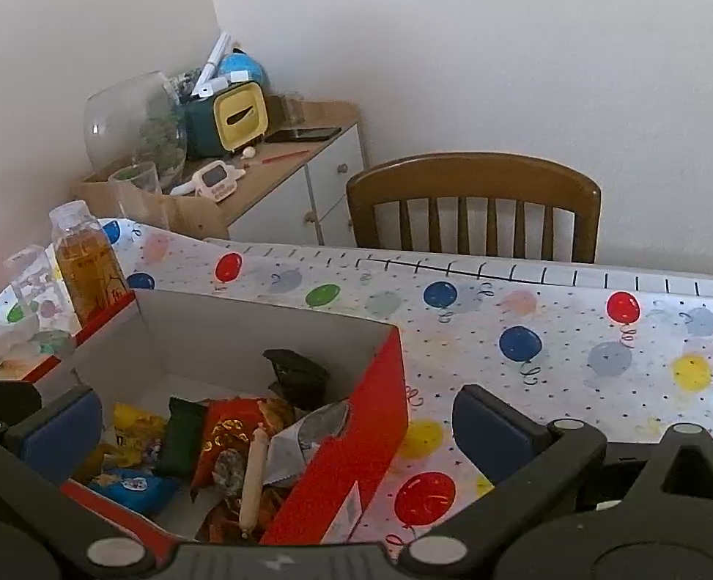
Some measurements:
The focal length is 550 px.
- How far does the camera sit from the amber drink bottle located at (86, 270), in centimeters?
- The amber drink bottle located at (86, 270) sits about 53.9 centimeters away.
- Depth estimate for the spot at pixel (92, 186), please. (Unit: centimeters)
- About 89.1 centimeters from the camera.
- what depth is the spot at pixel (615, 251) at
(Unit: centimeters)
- It's roughly 122.4 centimeters from the lens.
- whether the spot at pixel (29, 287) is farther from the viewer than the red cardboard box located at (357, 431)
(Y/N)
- Y.
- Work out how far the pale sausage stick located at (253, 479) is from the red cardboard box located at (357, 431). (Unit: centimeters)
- The distance is about 7.6 centimeters.
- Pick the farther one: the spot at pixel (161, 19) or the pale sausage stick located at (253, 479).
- The spot at pixel (161, 19) is further.
